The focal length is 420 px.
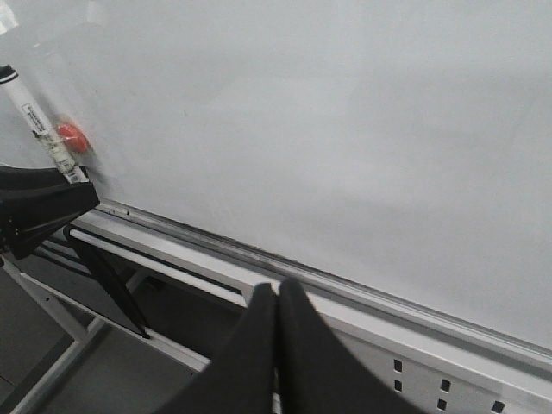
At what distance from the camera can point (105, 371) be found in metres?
1.239

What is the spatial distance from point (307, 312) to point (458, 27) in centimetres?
12.1

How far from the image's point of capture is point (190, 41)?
22.1 cm

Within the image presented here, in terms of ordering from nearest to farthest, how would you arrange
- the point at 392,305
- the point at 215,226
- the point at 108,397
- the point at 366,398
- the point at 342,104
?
the point at 366,398, the point at 342,104, the point at 392,305, the point at 215,226, the point at 108,397

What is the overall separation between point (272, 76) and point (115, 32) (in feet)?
0.342

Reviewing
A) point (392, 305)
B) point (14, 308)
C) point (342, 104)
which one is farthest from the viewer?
point (14, 308)

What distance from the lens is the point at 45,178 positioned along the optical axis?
0.365m

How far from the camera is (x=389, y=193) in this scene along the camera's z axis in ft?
0.727

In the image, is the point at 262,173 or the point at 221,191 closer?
the point at 262,173

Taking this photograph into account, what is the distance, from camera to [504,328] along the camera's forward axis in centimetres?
25.0

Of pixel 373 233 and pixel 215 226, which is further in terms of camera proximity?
pixel 215 226

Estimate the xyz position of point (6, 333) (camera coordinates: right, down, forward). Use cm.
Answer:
(-66.6, 33.0, 103.9)

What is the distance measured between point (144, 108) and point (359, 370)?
25.0cm

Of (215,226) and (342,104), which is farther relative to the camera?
(215,226)

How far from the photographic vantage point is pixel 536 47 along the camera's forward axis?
0.146 m

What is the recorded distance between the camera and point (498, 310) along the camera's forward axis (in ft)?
0.792

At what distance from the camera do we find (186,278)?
46.7 centimetres

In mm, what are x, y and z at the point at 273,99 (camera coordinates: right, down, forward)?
(-3, -51, 218)

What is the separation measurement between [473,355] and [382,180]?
0.165 metres

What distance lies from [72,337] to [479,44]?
1346 millimetres

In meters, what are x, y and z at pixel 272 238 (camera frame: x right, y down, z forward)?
(-0.005, 0.030, 0.313)

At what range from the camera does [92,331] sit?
126.4 centimetres

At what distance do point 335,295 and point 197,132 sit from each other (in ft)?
0.528
